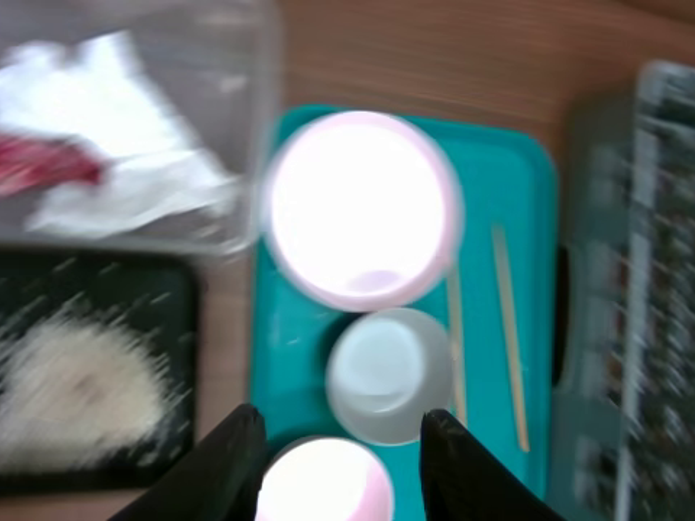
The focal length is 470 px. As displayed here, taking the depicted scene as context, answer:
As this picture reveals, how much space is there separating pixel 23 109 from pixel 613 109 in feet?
1.679

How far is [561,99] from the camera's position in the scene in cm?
51.9

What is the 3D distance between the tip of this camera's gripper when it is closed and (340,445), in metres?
0.357

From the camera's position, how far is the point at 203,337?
410 millimetres

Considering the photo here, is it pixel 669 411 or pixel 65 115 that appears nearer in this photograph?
pixel 65 115

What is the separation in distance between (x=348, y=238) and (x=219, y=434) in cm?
37.1

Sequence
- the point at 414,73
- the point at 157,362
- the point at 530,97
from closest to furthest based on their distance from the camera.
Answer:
the point at 157,362
the point at 414,73
the point at 530,97

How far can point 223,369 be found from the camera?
0.415 metres

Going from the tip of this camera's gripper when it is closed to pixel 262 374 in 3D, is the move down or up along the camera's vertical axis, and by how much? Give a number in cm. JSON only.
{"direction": "down", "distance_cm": 6.8}

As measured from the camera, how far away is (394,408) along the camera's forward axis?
1.466 ft

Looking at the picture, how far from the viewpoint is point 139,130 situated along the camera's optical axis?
1.224 feet

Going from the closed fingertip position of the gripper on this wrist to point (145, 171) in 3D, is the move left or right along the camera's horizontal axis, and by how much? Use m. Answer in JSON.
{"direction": "left", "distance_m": 0.157}

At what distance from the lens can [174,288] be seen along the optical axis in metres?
0.403

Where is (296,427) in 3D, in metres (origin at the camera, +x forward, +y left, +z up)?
(0.429, 0.047, -0.153)

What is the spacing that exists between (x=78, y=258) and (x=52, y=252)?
1.9 cm

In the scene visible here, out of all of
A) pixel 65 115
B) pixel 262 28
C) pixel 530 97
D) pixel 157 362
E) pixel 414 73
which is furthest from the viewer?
pixel 530 97

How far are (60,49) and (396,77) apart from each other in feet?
0.966

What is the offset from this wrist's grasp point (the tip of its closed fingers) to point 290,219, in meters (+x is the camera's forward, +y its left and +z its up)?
(0.330, 0.050, 0.071)

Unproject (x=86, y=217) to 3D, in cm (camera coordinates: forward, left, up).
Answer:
(35.0, 19.6, 3.2)

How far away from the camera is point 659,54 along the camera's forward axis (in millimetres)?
559

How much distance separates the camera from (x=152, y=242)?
14.90 inches

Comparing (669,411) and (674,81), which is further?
(669,411)

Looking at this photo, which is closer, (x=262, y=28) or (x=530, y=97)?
(x=262, y=28)

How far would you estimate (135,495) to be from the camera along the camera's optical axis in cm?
39.2

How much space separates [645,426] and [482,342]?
22.3 cm

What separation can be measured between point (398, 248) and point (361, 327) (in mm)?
85

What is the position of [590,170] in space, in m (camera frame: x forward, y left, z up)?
(0.475, -0.246, 0.092)
